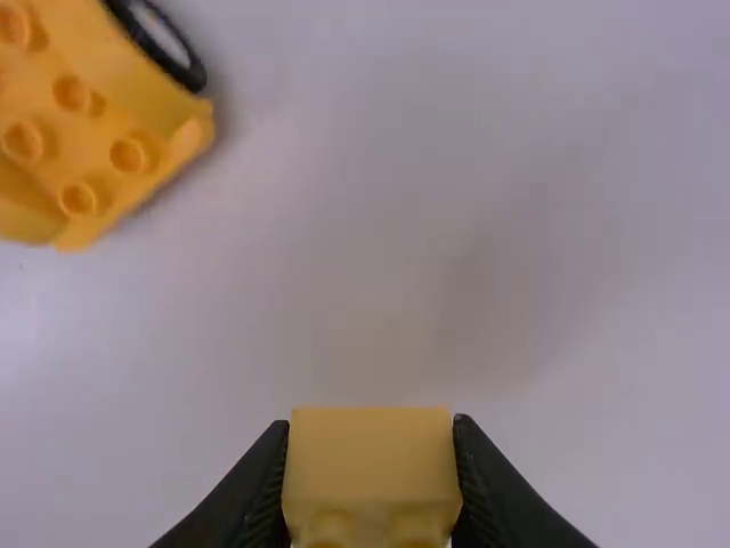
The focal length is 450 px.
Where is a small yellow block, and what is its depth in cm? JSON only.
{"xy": [371, 480], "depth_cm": 7.7}
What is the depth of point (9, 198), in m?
0.095
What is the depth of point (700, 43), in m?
0.110
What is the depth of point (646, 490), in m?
0.161
